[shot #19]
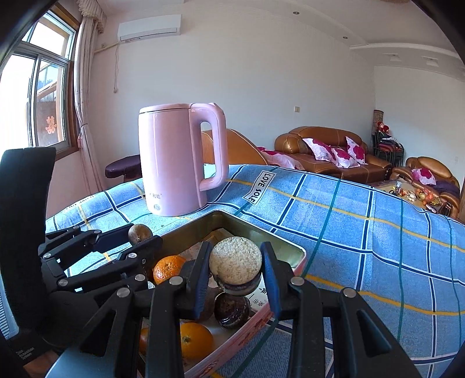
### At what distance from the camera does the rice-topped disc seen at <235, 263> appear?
I'd estimate 3.9 in.

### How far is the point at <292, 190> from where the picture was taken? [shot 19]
Depth: 13.9 in.

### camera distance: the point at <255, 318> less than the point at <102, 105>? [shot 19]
yes

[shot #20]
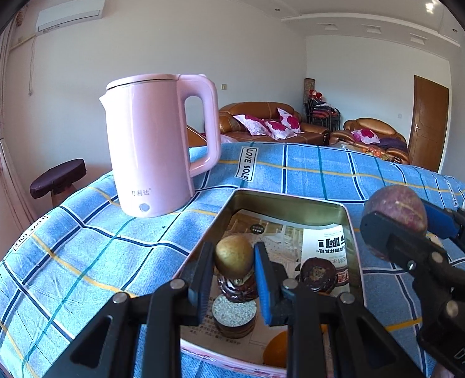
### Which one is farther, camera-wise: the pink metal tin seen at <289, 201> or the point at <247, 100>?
The point at <247, 100> is more distant.

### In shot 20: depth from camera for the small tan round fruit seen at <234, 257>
The small tan round fruit seen at <234, 257> sits about 4.1 in away.

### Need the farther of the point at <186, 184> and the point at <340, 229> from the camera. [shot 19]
The point at <186, 184> is further away.

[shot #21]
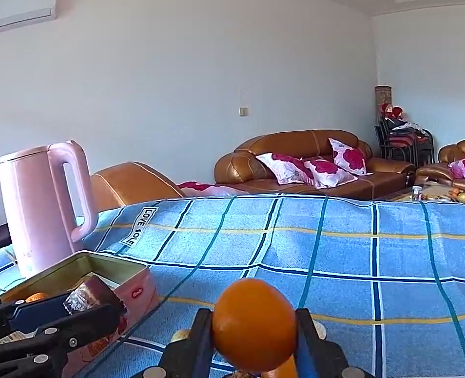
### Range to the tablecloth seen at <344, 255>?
13.9 in from the camera.

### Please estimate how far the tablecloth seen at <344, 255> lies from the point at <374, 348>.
I get 6.3 in.

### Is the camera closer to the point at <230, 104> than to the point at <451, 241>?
no

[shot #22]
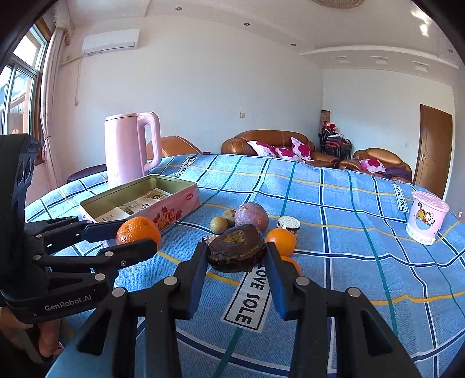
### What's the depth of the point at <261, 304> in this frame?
Somewhere near 5.9 in.

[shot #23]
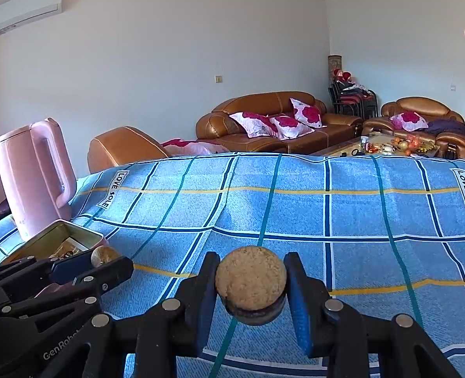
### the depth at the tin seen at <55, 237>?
It's 11.8 in away.

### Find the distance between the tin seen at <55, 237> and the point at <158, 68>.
About 93.3 in apart.

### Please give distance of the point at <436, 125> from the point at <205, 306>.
About 137.4 in, straight-line.

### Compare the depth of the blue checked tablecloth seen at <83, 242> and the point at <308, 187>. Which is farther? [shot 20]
I think the point at <308, 187>.

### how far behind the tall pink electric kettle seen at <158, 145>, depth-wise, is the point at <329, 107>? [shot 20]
Depth difference is 120.5 in.

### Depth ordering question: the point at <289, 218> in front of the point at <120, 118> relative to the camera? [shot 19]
yes

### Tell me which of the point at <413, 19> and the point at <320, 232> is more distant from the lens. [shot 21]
I think the point at <413, 19>.

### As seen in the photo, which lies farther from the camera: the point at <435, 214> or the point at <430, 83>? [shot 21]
The point at <430, 83> is further away.

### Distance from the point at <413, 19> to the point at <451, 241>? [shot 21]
About 182.6 in, straight-line.

